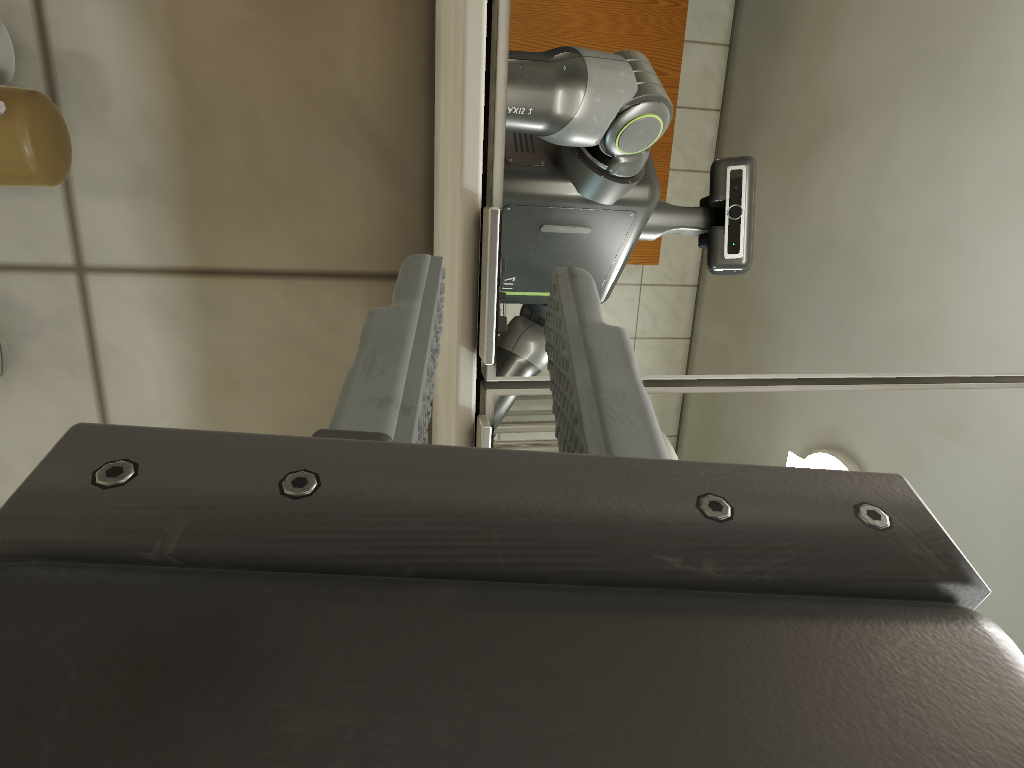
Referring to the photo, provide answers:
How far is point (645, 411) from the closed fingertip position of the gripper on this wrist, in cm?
6.7

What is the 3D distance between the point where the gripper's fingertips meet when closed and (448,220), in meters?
0.106

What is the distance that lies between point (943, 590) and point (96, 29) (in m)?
0.391

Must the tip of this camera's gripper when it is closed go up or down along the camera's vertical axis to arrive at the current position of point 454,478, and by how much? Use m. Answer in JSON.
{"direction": "down", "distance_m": 0.036}

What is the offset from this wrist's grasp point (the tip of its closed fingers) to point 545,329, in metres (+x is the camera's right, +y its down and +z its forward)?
(0.013, 0.010, -0.002)

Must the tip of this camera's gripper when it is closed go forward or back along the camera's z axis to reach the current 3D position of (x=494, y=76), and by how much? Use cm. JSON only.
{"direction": "forward", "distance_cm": 4.6}

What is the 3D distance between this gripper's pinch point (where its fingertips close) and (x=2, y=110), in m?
0.197

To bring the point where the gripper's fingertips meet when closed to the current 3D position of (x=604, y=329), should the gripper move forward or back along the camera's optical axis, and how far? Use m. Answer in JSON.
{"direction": "back", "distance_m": 0.031}

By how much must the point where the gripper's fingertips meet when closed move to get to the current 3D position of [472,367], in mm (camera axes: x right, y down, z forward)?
(-11, 18, 68)

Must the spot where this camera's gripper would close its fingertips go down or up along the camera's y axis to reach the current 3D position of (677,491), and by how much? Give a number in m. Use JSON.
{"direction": "down", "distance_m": 0.038}

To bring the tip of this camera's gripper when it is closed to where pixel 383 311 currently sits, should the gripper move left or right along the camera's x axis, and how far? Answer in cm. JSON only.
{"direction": "left", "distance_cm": 2.3}

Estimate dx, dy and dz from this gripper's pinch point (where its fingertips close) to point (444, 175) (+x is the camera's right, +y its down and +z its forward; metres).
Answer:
(-0.026, -0.070, 0.110)

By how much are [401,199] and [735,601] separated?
0.318 metres

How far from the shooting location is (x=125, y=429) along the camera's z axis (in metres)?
0.075

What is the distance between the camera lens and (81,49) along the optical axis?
294 millimetres

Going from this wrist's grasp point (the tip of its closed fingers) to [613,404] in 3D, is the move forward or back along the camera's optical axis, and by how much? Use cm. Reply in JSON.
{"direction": "back", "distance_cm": 5.2}

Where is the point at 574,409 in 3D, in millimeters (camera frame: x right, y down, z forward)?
(12, 5, 114)

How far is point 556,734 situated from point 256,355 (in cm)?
34.1

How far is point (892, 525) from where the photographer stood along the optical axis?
7.5 cm

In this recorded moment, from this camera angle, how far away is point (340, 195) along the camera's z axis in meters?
0.335
